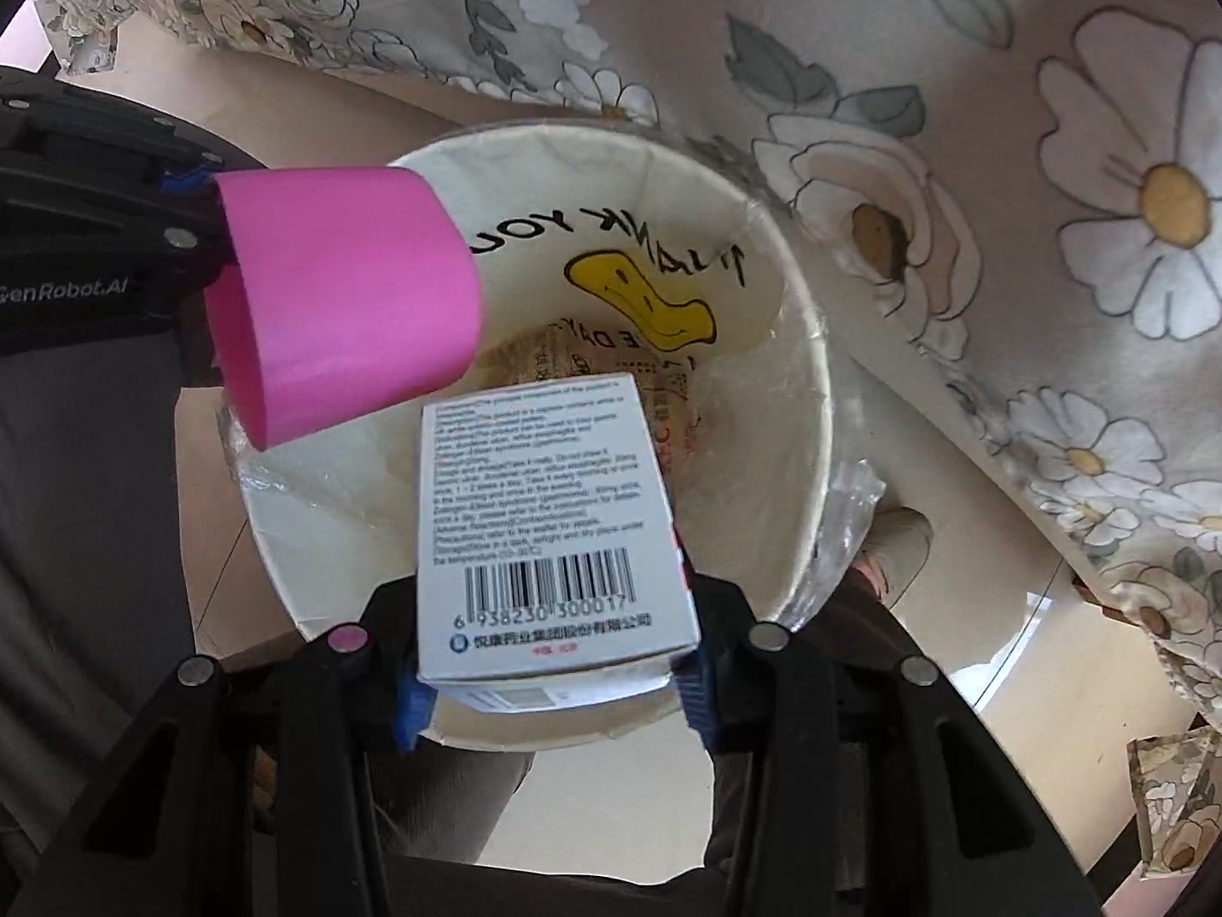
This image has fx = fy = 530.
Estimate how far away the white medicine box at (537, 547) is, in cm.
8.6
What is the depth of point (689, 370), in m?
0.337
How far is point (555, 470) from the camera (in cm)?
9.1
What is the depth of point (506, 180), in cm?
22.7
